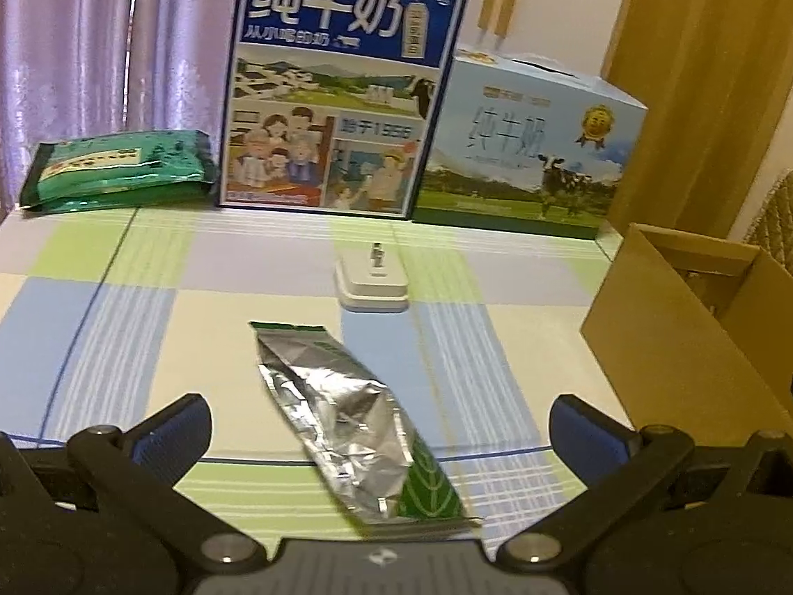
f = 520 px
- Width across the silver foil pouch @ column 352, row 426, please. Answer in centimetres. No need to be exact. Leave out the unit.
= 7
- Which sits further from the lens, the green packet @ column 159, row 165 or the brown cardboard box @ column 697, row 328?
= green packet
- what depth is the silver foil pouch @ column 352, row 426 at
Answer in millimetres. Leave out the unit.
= 313
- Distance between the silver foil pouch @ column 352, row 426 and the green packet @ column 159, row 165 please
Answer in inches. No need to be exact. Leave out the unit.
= 14
